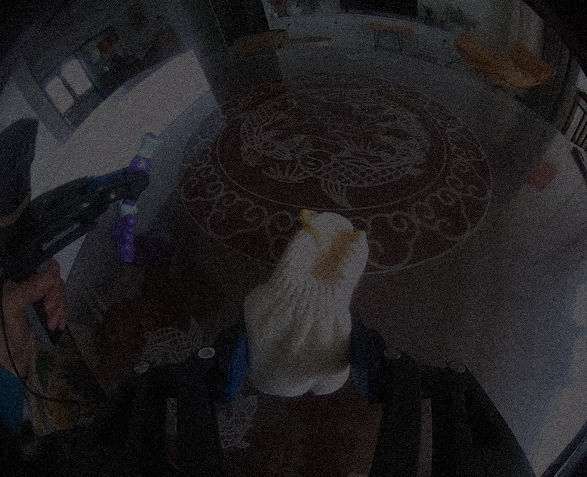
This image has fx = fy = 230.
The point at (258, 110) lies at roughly 25 cm from the camera.
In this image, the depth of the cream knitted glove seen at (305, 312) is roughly 10 cm.
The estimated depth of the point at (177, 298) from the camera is 16 cm.
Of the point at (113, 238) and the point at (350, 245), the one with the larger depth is the point at (113, 238).
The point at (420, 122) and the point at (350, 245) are 20 cm apart.
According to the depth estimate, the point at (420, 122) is 20 cm from the camera.
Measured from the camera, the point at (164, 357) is 14 cm away.
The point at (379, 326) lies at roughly 13 cm from the camera.
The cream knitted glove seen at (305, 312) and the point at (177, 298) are 12 cm apart.
